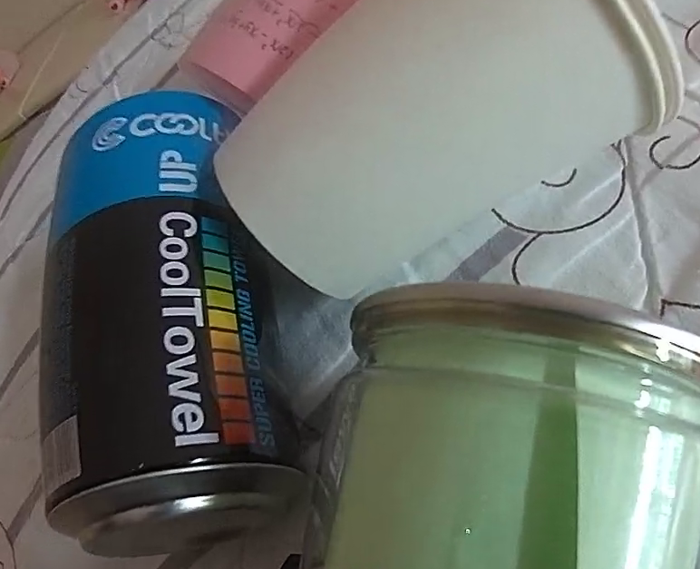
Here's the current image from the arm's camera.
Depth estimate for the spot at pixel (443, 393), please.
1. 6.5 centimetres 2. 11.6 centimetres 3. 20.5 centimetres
1
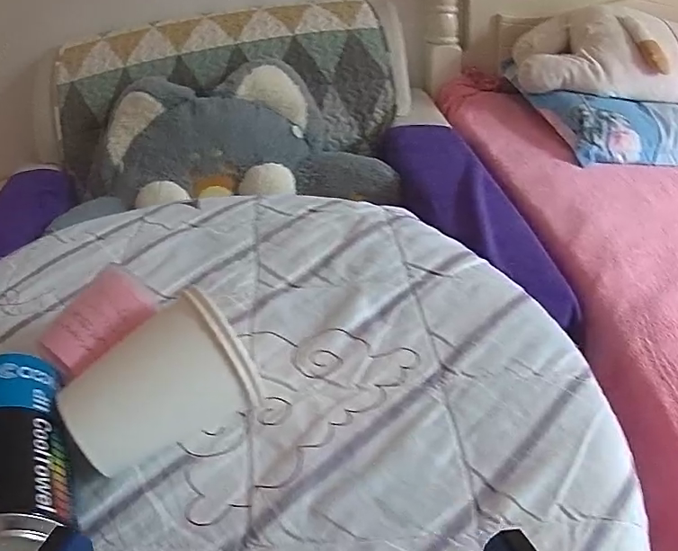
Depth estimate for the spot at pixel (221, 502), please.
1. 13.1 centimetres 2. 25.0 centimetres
2
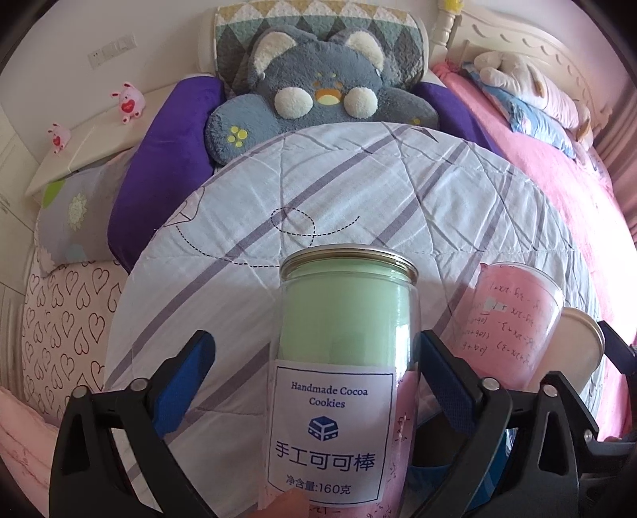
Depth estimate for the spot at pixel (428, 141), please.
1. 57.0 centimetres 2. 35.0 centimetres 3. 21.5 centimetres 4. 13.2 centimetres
3
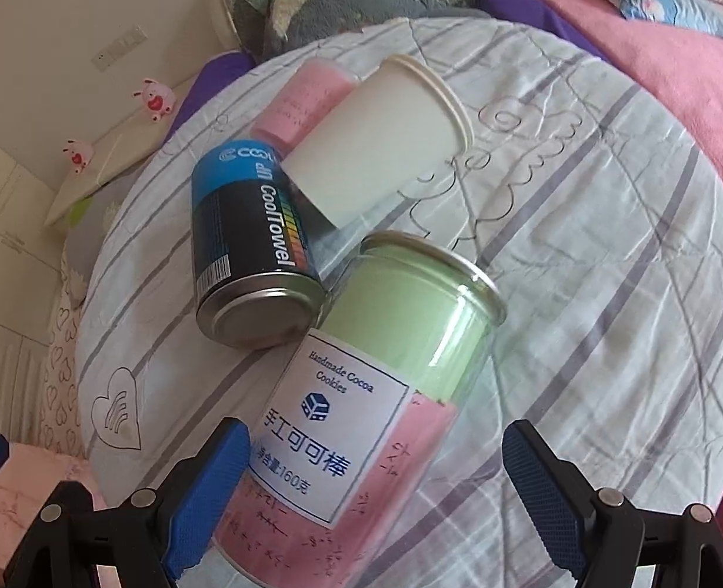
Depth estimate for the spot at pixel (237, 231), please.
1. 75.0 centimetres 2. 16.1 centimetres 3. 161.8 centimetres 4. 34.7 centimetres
2
